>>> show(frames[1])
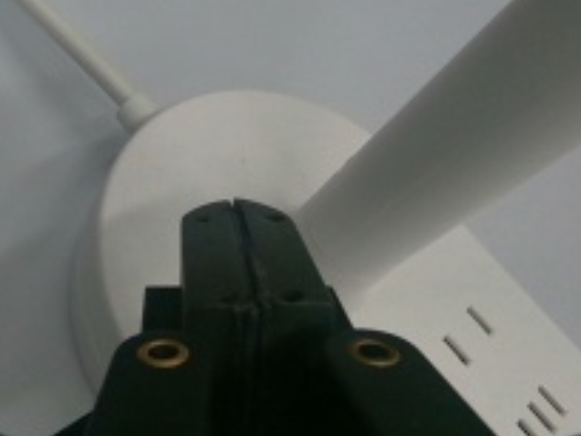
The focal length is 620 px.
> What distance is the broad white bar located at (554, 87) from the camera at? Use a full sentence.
The image puts the broad white bar located at (554, 87) at a depth of 87 mm.
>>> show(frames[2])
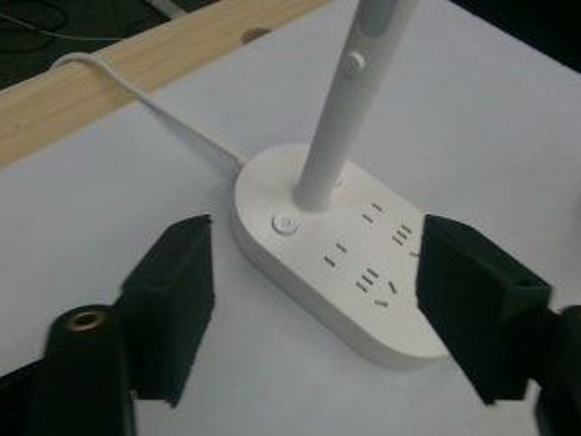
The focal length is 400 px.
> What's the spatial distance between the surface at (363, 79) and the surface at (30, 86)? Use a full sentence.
The distance from the surface at (363, 79) to the surface at (30, 86) is 311 mm.
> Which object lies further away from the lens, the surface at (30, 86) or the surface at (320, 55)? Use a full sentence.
Checking the surface at (30, 86) against the surface at (320, 55), the farther from the camera turns out to be the surface at (320, 55).
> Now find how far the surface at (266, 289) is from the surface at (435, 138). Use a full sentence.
Going straight from the surface at (435, 138) to the surface at (266, 289) covers 219 mm.
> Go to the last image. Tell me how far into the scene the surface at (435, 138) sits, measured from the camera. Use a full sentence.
Measured from the camera, the surface at (435, 138) is 363 mm away.
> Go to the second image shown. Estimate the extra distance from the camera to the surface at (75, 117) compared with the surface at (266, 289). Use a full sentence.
The surface at (75, 117) is farther from the camera than the surface at (266, 289) by 73 mm.
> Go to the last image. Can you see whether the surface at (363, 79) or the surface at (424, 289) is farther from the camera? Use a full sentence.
Of the pair the surface at (363, 79) and the surface at (424, 289), the one farther out is the surface at (363, 79).
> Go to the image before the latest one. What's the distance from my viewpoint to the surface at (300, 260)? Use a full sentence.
From the lens, the surface at (300, 260) is about 89 mm away.
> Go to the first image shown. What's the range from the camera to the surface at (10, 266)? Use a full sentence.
The surface at (10, 266) is at a depth of 135 mm.
